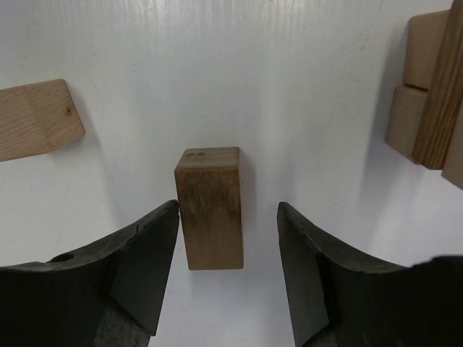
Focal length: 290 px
Roughly how long would you say the upright block is (cm)? Answer: 6.3 cm
I need the actual distance from the half-built tower at [427, 87] to the upright block at [210, 206], not the on-screen one. Give it in cm. Answer: 10.6 cm
the upright block how wide
Give it in cm. Answer: 2.8 cm
